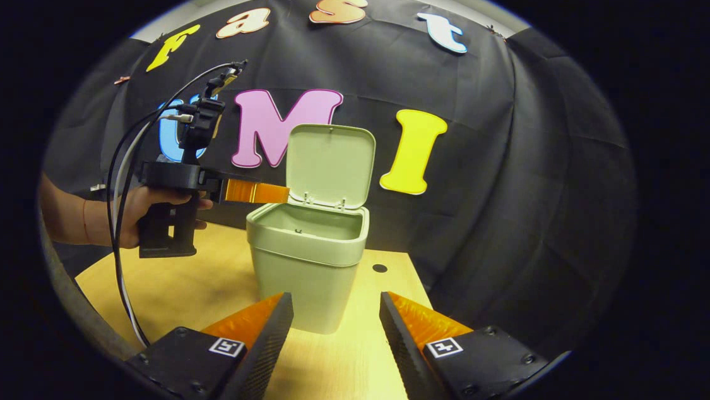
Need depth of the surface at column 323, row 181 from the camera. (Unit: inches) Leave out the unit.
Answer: 17.7
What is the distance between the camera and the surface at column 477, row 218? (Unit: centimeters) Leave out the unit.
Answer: 67.9
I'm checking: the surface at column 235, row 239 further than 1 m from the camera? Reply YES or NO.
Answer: NO.
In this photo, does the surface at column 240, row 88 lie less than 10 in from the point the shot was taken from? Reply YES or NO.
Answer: NO.
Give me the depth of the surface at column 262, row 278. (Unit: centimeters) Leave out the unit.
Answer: 29.4
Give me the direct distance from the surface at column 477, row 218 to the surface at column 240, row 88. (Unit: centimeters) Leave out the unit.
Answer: 97.9
